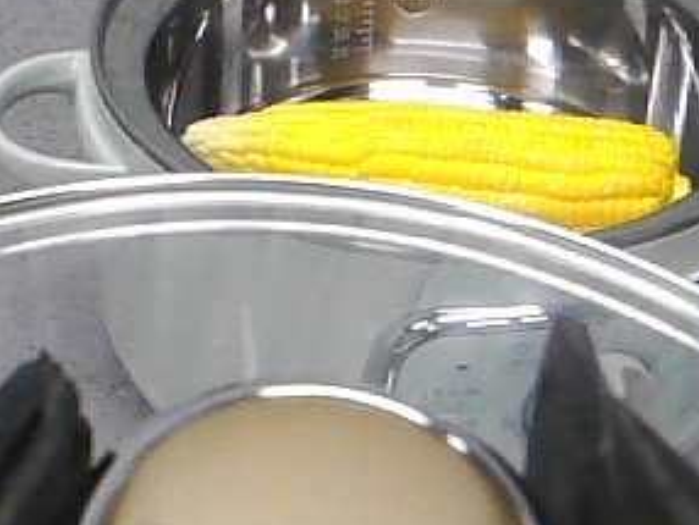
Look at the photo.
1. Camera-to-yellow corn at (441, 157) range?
16.4 inches
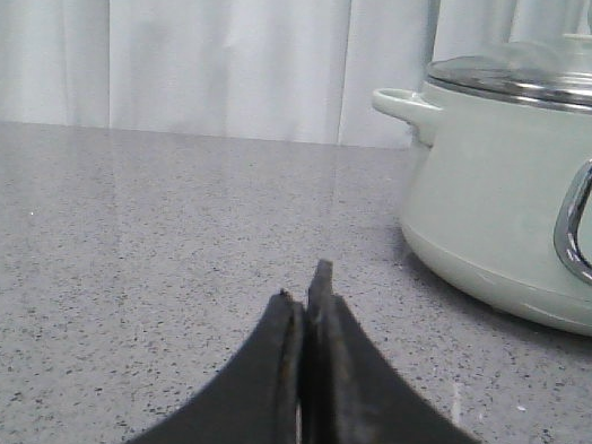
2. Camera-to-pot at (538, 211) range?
11.5 inches
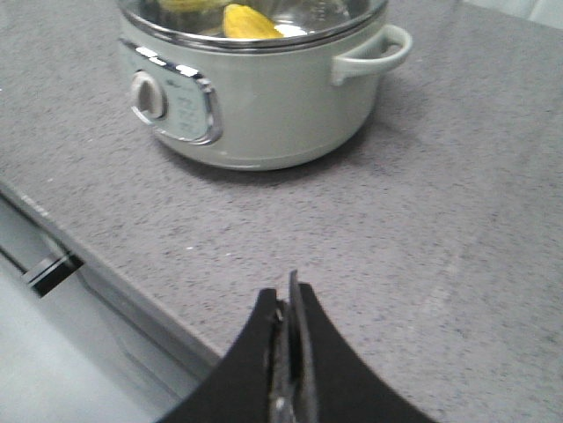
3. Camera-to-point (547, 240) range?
14.4 inches
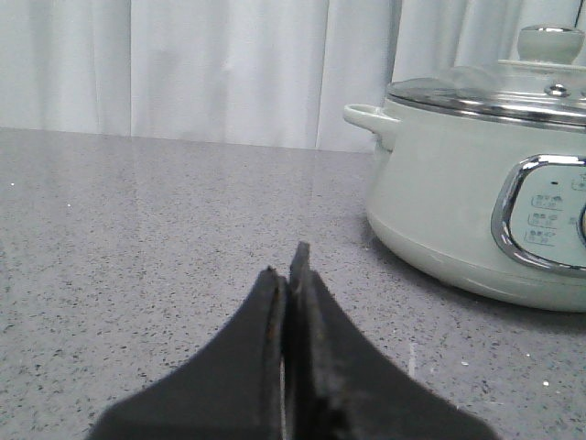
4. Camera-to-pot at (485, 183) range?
11.4 inches
